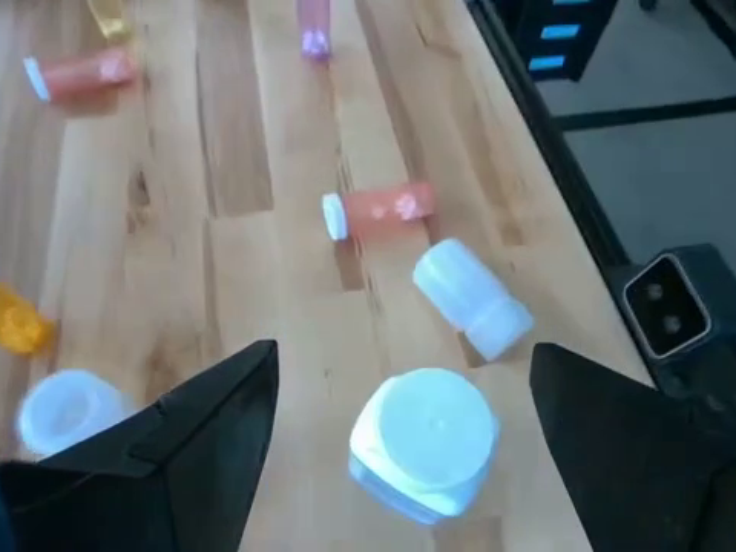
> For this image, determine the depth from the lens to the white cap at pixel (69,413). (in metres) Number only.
0.181
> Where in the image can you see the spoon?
not found
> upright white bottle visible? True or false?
true
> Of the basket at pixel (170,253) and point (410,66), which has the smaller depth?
no basket in view
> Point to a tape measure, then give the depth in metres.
tape measure not found
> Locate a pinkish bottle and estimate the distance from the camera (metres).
(382,213), 0.299 m
